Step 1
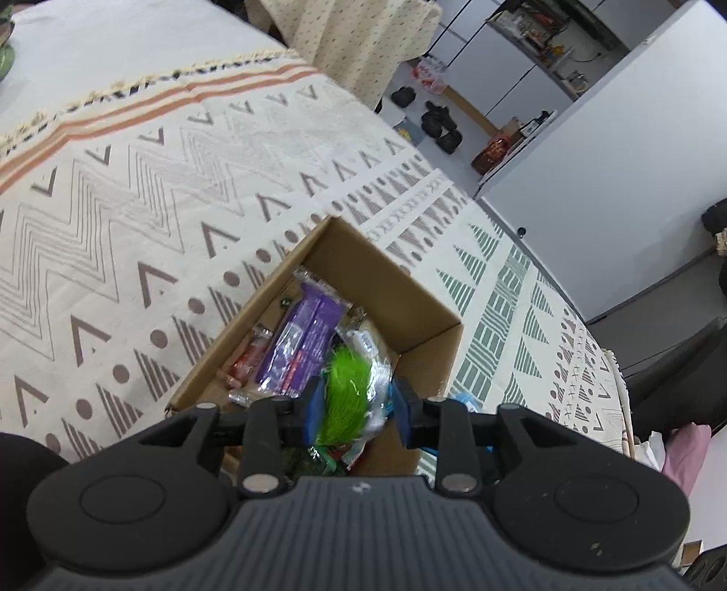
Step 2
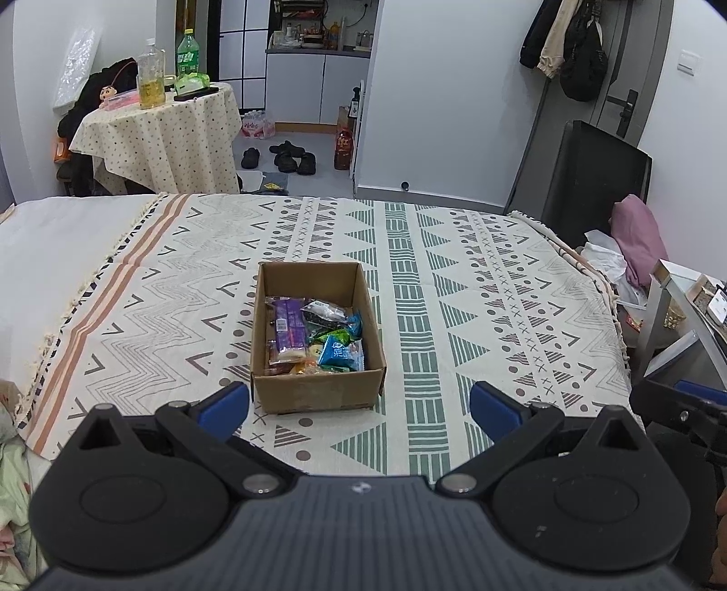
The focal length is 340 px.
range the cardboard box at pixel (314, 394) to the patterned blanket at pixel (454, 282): 15.6 inches
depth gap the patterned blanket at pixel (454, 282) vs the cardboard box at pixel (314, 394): 10.9 inches
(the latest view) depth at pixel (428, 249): 28.8 inches
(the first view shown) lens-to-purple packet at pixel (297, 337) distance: 9.7 inches
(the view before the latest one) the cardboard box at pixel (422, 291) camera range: 11.1 inches
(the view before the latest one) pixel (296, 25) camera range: 23.9 inches
